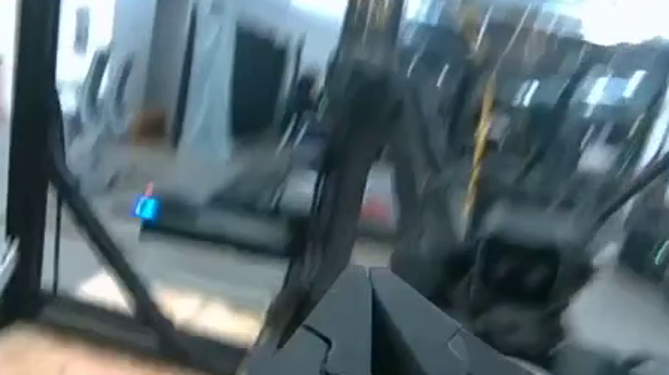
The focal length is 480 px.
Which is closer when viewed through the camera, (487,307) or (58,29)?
(487,307)

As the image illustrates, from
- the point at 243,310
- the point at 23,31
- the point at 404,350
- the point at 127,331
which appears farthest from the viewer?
the point at 243,310

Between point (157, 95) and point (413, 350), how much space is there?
4.09m

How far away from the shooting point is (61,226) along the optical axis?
61.4cm

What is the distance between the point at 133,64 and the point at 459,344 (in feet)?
13.66

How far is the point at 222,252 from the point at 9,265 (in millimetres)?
388

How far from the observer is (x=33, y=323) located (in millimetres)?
586

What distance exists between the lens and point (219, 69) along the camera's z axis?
12.574 feet

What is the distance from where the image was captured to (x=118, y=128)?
12.652ft

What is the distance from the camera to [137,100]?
3820 millimetres

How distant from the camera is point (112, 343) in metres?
0.57

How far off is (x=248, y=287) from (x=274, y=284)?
0.05 m

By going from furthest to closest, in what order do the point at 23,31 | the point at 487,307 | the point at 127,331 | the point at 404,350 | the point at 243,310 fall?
1. the point at 243,310
2. the point at 127,331
3. the point at 23,31
4. the point at 487,307
5. the point at 404,350

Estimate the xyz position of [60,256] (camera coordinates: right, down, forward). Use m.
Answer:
(-0.364, 0.092, 0.626)

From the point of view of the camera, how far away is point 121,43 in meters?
3.75

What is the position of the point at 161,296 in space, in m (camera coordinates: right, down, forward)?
(-0.258, 0.163, 0.707)

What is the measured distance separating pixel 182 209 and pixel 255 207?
0.15 metres

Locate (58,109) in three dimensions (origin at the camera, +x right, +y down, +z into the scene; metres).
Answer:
(-0.318, -0.090, 0.550)

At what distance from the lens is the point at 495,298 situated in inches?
9.77

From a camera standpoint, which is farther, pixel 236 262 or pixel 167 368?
pixel 236 262

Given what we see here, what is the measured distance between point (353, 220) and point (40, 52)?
1.271ft

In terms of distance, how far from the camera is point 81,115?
364.8 cm

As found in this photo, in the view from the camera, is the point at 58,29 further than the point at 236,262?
No
